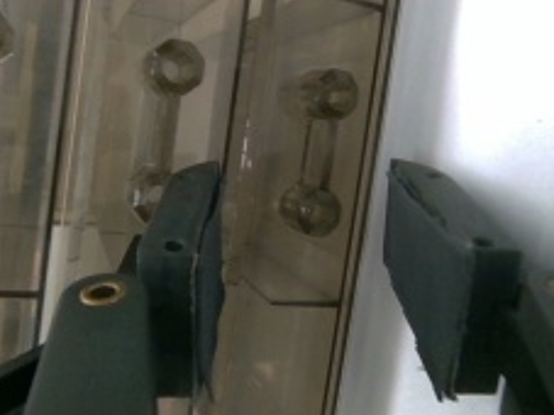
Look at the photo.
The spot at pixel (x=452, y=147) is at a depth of 11 cm.
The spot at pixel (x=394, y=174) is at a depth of 10 cm.
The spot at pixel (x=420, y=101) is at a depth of 12 cm.
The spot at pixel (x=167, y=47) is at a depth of 10 cm.
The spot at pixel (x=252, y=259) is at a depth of 12 cm.
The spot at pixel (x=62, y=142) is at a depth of 10 cm.
